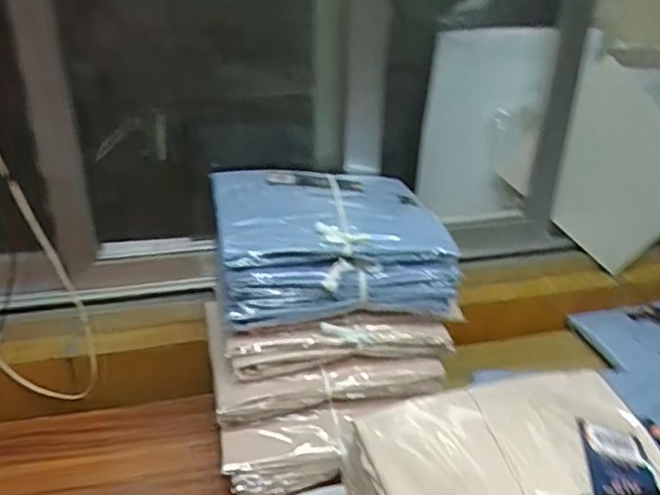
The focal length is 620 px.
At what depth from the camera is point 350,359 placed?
2.300 feet

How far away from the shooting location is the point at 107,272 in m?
0.817

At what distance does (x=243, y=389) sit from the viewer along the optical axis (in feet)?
2.202

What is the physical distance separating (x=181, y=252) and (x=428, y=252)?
1.130ft

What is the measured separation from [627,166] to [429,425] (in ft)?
2.757

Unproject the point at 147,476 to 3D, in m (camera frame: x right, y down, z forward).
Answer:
(-0.208, 0.261, 0.711)

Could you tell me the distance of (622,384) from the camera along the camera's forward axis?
72.8 centimetres

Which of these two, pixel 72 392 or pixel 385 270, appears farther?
pixel 72 392

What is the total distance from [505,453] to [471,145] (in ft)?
1.912

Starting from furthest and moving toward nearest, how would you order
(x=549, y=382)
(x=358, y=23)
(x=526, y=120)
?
1. (x=526, y=120)
2. (x=358, y=23)
3. (x=549, y=382)

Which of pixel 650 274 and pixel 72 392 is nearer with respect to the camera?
pixel 72 392

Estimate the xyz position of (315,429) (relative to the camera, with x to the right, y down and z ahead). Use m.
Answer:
(-0.016, 0.199, 0.682)

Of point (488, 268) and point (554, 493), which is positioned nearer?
point (554, 493)

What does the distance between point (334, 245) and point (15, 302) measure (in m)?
0.444

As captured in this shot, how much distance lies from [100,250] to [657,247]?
0.844 m

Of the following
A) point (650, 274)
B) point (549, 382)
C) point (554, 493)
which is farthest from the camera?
point (650, 274)

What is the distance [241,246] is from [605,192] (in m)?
0.746

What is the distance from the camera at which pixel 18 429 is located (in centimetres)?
76.9

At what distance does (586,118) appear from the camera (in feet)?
3.084

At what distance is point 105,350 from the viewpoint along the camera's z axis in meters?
0.807

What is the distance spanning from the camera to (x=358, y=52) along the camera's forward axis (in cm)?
78.6

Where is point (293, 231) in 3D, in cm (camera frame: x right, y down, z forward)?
(-3.9, -1.8, 67.8)

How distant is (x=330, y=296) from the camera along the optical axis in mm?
673
